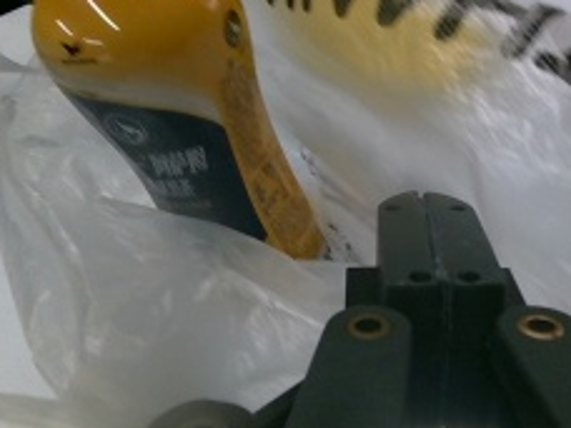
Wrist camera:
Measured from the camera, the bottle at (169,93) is 15 cm away.
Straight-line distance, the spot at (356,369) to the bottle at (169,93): 11 cm.
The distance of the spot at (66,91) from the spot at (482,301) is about 13 cm.
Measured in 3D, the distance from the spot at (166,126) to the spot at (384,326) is 11 cm.
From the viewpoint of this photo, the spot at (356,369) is 6 cm away.
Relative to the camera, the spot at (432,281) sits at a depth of 8 cm.
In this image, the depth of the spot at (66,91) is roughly 16 cm.
